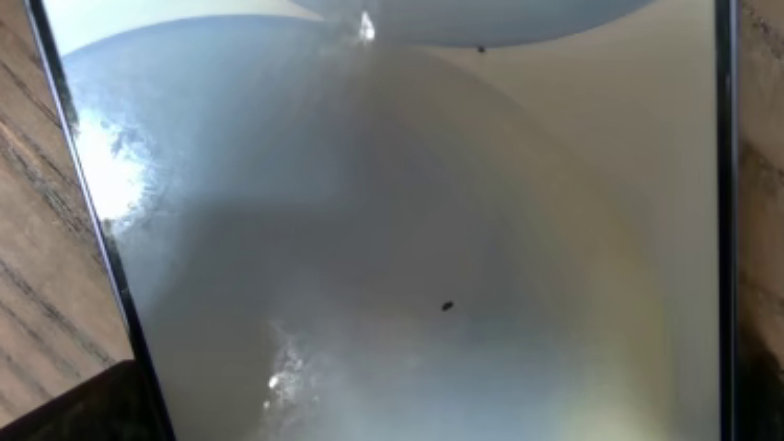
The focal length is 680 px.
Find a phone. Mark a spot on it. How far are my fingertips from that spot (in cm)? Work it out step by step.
Where the fingertips would meet: pixel (453, 400), depth: about 9.5 cm
Phone: pixel (385, 34), depth: about 7.6 cm
Forward = object depth - fingertip depth = 7.6 - 9.5 = -1.9 cm
Right of the fingertips: about -0.7 cm
Down from the fingertips: about -4.8 cm
Total distance = sqrt(forward^2 + right^2 + down^2) = sqrt((-1.9)^2 + (-0.7)^2 + (-4.8)^2) = 5.2 cm
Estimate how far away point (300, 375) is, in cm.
8.7
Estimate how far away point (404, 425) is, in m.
0.09
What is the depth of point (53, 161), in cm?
8.7
